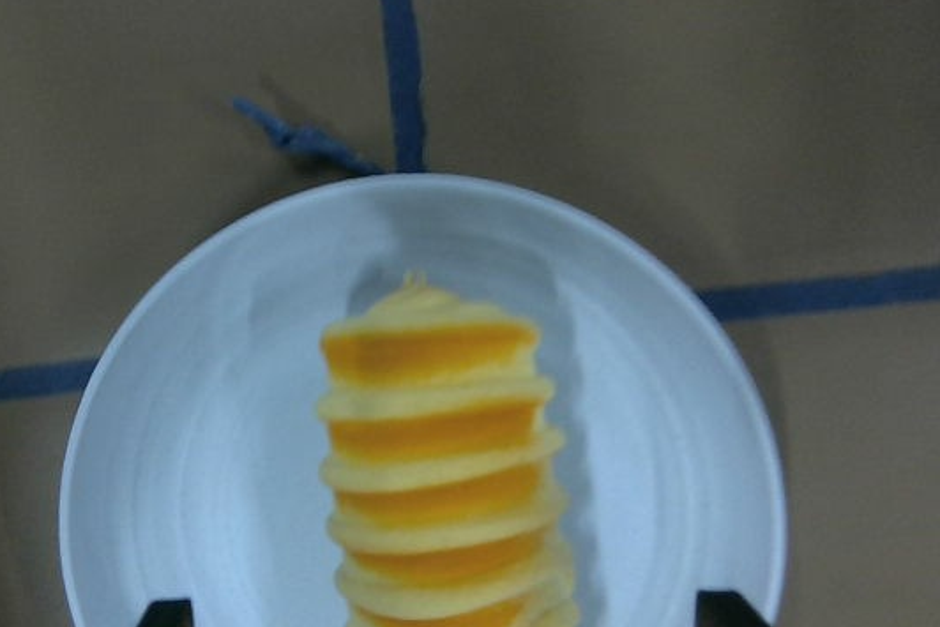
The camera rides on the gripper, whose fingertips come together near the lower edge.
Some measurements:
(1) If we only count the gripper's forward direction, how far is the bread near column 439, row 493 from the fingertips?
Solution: ~1.6 in
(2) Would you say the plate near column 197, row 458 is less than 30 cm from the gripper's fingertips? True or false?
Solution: True
